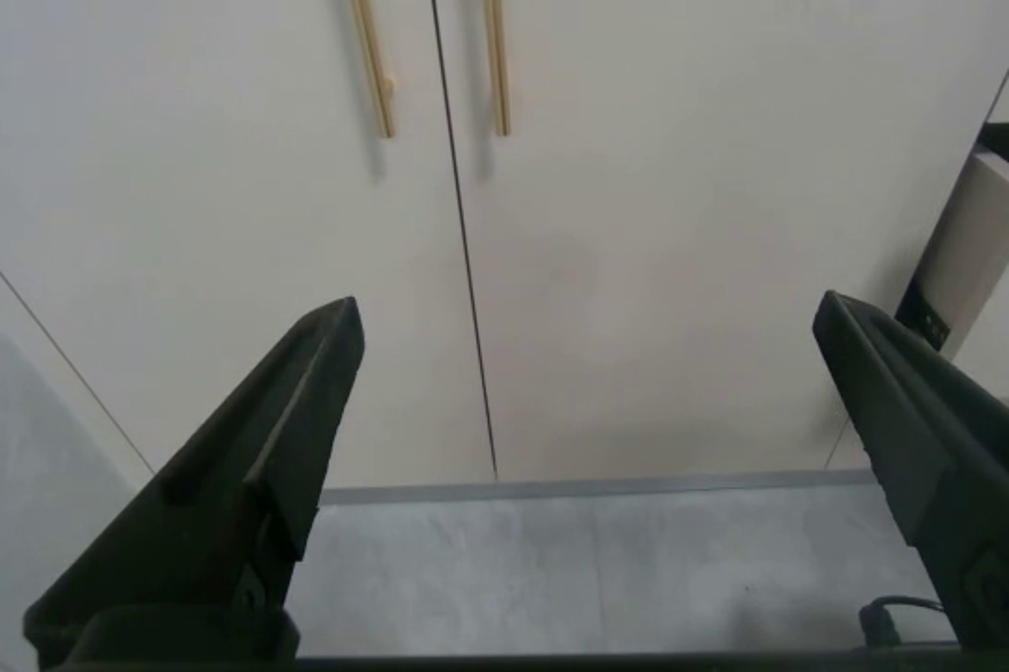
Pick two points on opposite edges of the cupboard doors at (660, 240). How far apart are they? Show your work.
Real span ≈ 37.0 cm
Edges: (473, 240), (925, 240)
Span in the image = 925 - 473 = 452 px
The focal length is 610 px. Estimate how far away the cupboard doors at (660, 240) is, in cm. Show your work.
Depth = focal length × real span / span in the image = 610 × 37.0 / 452 = 49.9 cm
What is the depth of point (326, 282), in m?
0.499
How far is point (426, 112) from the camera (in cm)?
40.8
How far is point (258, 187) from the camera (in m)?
0.440
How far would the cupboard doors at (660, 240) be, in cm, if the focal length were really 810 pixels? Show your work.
Depth = focal length × real span / span in the image = 810 × 37.0 / 452 = 66.3 cm
